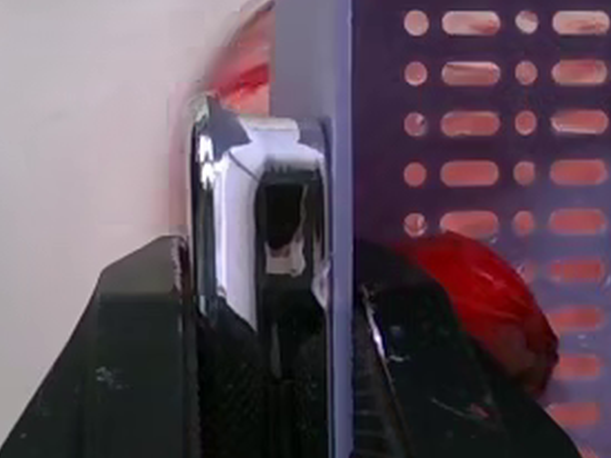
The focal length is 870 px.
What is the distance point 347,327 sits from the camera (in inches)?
2.91

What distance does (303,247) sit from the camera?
7.4 cm

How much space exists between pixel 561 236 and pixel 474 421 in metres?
0.080

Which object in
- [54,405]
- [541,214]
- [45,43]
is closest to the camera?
[54,405]

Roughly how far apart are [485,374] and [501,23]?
0.247 feet

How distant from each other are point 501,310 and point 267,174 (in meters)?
0.061

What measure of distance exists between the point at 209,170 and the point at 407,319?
0.066 ft

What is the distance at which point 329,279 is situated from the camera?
0.074 metres

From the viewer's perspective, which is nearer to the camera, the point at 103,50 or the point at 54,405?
the point at 54,405

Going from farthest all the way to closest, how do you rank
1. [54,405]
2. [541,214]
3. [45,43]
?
[45,43] → [541,214] → [54,405]

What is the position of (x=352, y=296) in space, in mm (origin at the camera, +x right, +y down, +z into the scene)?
(4, 6, 77)

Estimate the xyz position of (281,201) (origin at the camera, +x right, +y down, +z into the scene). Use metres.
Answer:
(-0.002, -0.002, 0.073)

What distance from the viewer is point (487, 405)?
6.7 centimetres

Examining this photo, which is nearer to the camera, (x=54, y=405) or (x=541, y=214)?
(x=54, y=405)

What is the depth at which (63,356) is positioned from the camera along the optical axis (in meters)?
0.069

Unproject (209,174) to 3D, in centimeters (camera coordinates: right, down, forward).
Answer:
(-0.8, -0.5, 7.3)

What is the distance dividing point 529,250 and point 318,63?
7.3 cm

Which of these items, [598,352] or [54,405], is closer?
[54,405]

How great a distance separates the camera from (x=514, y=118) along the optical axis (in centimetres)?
13.6

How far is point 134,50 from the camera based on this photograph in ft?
0.716

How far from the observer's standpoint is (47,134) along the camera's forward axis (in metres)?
0.212

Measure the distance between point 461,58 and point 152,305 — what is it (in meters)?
0.075

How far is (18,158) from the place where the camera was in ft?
0.690
